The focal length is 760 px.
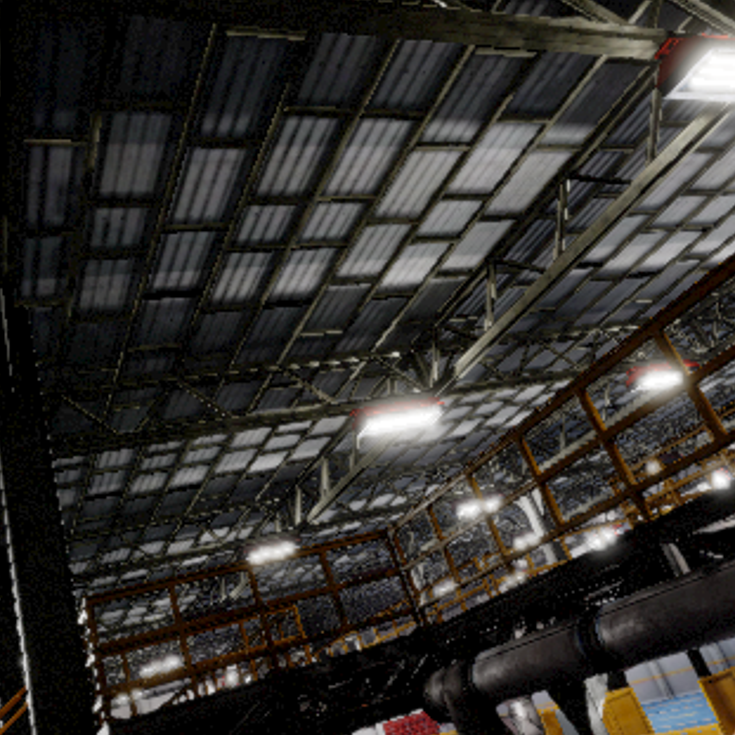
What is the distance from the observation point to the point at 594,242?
35.0ft

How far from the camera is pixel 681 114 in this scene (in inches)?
427

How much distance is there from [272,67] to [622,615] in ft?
19.1

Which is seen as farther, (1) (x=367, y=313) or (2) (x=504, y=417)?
(2) (x=504, y=417)

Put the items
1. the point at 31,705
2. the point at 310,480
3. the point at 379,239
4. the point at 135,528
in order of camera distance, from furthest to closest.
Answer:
the point at 310,480 > the point at 135,528 > the point at 379,239 > the point at 31,705

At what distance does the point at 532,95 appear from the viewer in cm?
927

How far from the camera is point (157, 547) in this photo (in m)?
21.0

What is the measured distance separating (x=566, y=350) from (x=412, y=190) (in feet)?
29.1

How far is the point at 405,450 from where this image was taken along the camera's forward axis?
20451 mm

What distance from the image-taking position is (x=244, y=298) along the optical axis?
10976 mm

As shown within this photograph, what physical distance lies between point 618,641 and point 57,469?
10.9 m

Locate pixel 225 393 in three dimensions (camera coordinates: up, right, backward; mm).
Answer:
(-448, -2649, -13628)

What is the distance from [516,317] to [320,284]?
3100mm

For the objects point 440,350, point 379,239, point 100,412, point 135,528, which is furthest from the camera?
point 135,528

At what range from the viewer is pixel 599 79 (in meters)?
9.46

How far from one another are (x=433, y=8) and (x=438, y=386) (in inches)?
336

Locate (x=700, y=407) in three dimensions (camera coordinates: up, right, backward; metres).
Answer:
(-0.28, 2.48, -6.18)

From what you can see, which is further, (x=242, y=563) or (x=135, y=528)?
(x=135, y=528)

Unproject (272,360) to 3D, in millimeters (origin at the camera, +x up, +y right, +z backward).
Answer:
(152, -1709, -13086)

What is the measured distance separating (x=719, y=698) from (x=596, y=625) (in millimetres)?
11233

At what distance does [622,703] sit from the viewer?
19.7 m

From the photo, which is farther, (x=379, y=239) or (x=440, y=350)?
(x=440, y=350)

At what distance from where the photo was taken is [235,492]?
19.0 meters
